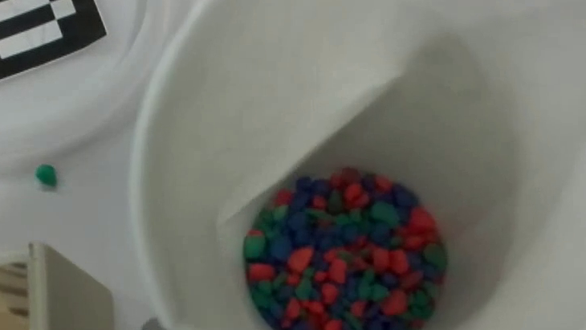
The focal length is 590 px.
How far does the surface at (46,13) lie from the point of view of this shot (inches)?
The estimated depth of the surface at (46,13) from the camera is 8.5 inches.
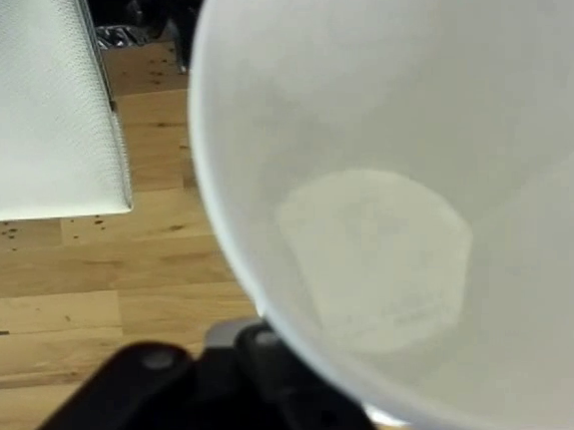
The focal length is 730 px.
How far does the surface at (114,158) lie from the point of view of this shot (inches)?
The estimated depth of the surface at (114,158) from the camera is 43.3 inches.
